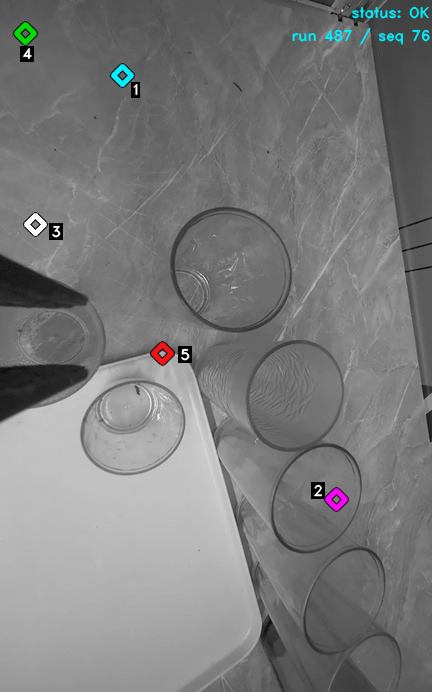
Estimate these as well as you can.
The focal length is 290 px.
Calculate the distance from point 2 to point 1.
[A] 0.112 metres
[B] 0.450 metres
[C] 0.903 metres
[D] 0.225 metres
B
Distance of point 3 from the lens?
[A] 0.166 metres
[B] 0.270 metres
B
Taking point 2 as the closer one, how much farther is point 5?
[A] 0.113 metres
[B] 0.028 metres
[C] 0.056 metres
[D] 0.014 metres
C
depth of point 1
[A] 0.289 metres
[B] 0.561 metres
A
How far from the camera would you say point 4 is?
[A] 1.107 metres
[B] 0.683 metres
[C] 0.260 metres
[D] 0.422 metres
C
